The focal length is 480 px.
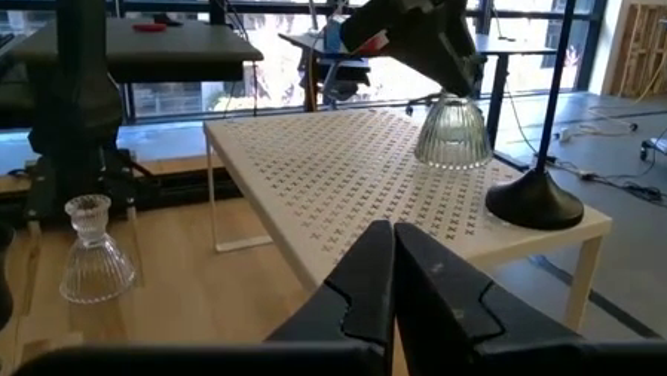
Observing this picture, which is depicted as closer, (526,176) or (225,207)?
(526,176)

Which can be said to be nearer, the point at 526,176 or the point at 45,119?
the point at 526,176

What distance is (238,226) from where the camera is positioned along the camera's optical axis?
0.625m

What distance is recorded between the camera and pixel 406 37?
356 mm

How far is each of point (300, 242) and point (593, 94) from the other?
217.72 inches

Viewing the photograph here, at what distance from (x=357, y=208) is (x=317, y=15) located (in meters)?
3.518

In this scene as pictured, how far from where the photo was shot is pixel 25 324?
448 mm

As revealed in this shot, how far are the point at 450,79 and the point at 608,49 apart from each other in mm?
5169

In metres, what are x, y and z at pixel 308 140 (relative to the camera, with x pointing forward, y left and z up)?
(0.471, 0.024, 0.047)

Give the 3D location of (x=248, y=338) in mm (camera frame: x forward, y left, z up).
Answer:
(443, 75, -134)

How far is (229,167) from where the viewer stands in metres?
0.416

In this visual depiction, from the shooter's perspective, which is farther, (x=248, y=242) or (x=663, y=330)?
(x=663, y=330)

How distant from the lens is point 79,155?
0.599 metres

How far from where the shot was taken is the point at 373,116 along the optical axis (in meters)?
0.559

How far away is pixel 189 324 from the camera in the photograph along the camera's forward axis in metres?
0.457

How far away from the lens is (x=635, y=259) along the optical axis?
2151 millimetres

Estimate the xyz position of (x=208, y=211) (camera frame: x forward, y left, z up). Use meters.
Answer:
(0.657, 0.167, -0.031)

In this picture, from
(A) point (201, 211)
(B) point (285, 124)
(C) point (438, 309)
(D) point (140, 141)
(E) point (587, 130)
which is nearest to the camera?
(C) point (438, 309)

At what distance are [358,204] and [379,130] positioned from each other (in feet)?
0.592

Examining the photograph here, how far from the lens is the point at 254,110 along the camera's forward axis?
392.7 centimetres

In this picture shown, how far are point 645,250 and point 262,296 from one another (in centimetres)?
232.0

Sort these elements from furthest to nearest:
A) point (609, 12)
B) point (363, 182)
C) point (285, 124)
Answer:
1. point (609, 12)
2. point (285, 124)
3. point (363, 182)

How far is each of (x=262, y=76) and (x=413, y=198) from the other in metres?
3.573
